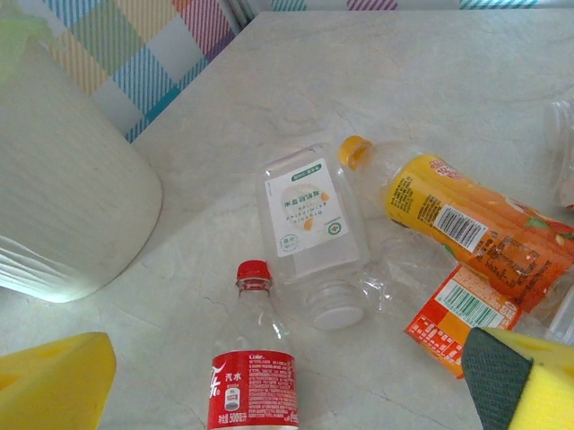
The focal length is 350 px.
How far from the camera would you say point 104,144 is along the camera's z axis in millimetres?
370

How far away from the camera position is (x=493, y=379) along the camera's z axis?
80 millimetres

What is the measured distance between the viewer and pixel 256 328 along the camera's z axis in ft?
0.859

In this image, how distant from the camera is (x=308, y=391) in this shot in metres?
0.267

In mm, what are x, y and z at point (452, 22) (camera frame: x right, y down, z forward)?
(214, -245, 441)

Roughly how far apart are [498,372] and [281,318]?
9.48 inches

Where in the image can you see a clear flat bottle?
(314, 225)

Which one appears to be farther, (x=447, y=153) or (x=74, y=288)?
(x=74, y=288)

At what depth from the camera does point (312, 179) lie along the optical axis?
0.313 meters

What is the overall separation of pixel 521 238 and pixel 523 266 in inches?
0.66

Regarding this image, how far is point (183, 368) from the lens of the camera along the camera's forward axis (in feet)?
1.040

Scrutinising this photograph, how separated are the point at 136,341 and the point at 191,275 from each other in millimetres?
84

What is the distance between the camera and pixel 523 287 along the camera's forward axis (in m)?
0.204

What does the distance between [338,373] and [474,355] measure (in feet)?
0.646

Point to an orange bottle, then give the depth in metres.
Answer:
(466, 219), 0.233 metres

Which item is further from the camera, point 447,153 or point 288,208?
point 447,153

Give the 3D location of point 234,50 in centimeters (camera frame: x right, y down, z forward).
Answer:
(-8.7, -29.8, 63.0)

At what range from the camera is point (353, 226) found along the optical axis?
0.271 meters
